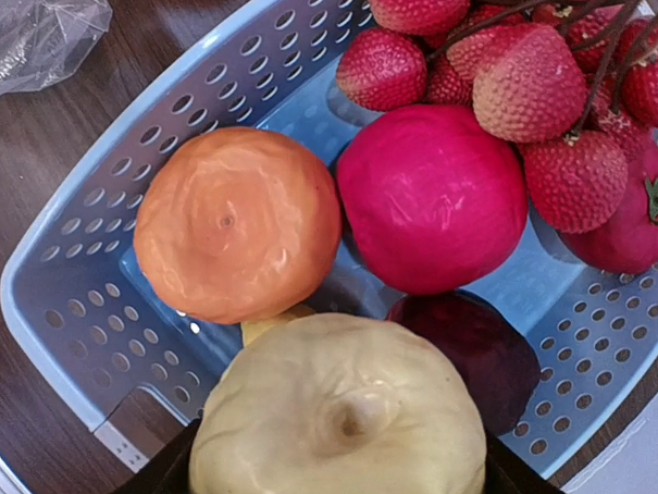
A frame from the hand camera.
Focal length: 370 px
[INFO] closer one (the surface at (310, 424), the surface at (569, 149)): surface at (310, 424)
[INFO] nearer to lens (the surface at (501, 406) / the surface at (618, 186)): surface at (618, 186)
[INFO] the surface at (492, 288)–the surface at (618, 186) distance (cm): 11.0
